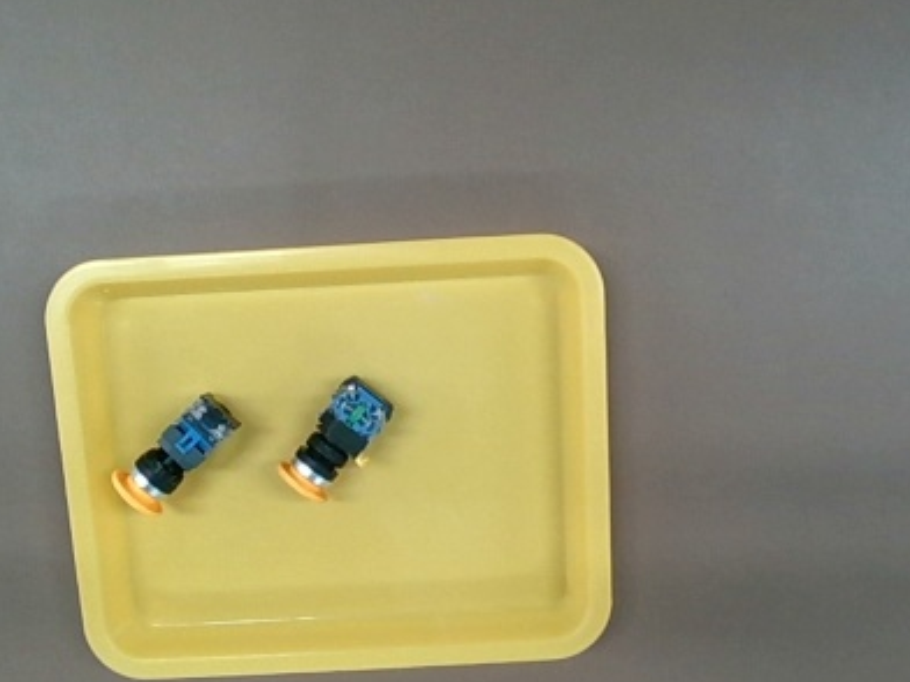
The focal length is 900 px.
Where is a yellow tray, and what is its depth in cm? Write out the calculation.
Position in the image: (456, 550)
Opposite edges: (66, 473), (606, 443)
Size in the image = √((606 − 66)² + (473 − 443)²) = 541 px
Real size ≈ 33.1 cm
Distance = focal length × real size ÷ size in the image = 900 × 33.1 ÷ 541 = 55.1 cm
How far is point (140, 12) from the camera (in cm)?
53.4
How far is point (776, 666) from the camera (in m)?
0.593
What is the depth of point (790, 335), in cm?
55.9
